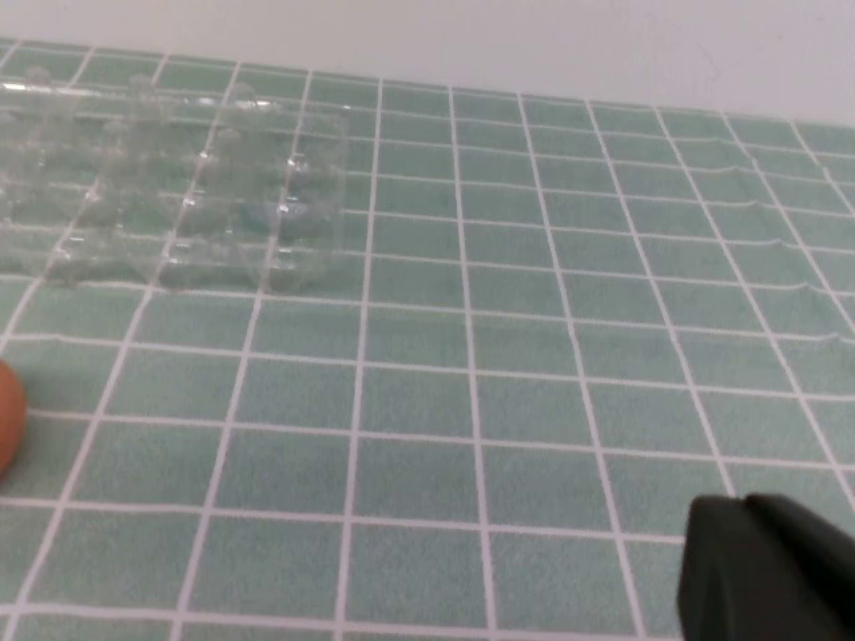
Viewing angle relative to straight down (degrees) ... 49 deg
